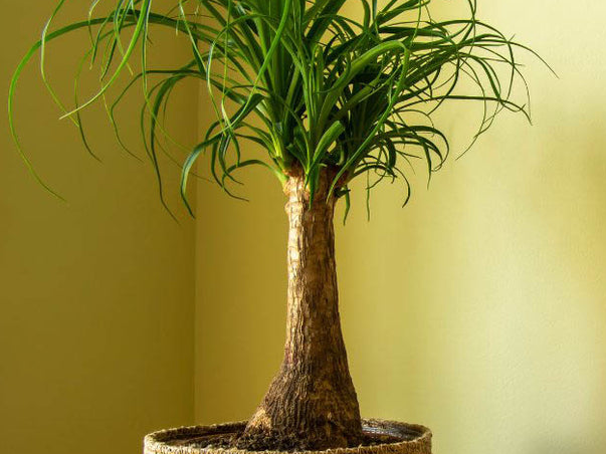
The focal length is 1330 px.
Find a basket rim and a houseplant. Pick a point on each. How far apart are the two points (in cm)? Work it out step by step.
Basket rim: at (218, 453), depth ~ 104.9 cm
Houseplant: at (321, 142), depth ~ 109.9 cm
Difference in the image plane ~ 26.3 cm
Depth difference = 109.9 - 104.9 = 5.0 cm
Distance = sqrt(difference in the image plane**2 + depth difference**2) = sqrt(26.3**2 + 5.0**2) = 26.8 cm
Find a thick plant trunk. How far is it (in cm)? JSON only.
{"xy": [309, 338], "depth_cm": 113.3}
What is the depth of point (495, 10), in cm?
134.7
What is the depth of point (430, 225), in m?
1.401
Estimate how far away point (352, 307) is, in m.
1.483
